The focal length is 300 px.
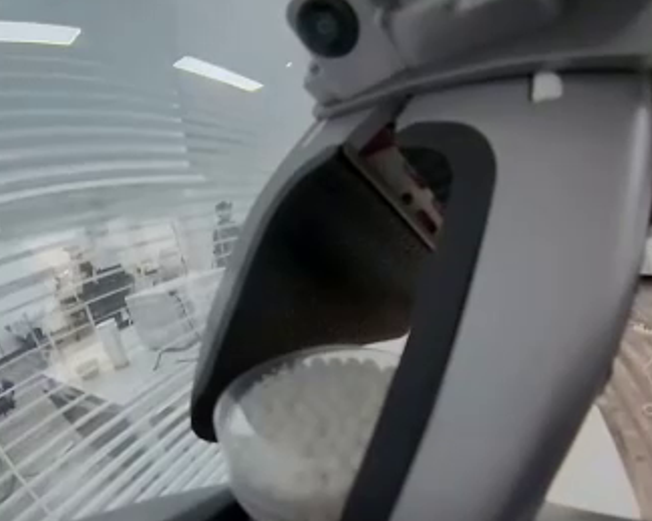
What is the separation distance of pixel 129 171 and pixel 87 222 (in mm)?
89

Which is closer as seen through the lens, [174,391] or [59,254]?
[59,254]

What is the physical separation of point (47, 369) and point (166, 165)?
0.991 feet

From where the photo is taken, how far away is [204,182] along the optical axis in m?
0.474

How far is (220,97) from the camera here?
0.513 m

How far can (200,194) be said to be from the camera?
464mm

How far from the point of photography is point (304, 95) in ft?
2.521

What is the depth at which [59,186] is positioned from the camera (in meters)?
0.278

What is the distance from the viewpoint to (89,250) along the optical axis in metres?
0.304

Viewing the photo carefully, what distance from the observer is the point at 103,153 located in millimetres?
328

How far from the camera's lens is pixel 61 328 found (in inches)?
10.23

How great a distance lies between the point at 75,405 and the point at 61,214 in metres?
0.210

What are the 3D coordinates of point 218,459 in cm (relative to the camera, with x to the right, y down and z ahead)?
(-17.9, 31.4, 40.4)

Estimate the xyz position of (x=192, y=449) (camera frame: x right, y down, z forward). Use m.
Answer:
(-0.203, 0.271, 0.369)

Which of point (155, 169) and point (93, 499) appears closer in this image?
point (93, 499)

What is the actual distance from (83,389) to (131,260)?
0.166 metres

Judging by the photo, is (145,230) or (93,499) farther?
(145,230)

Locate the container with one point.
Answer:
(296, 433)
